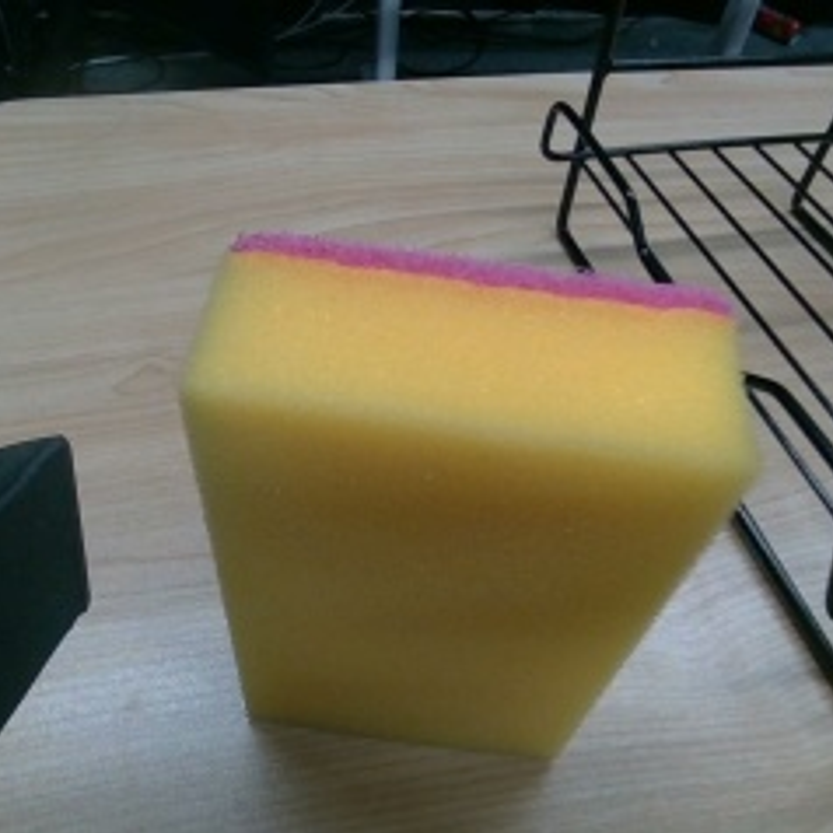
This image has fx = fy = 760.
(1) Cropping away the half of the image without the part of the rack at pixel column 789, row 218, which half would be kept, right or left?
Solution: Right
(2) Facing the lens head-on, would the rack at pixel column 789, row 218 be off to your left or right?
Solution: Left
